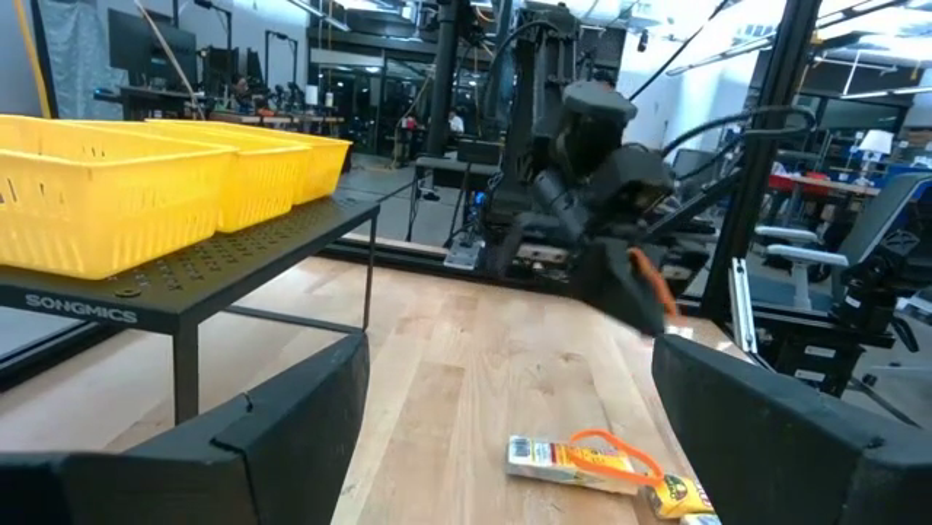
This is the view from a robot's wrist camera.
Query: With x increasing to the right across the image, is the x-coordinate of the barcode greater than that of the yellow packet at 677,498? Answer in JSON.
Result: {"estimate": "no"}
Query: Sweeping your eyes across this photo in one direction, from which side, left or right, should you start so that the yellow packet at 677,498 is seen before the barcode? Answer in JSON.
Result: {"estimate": "right"}
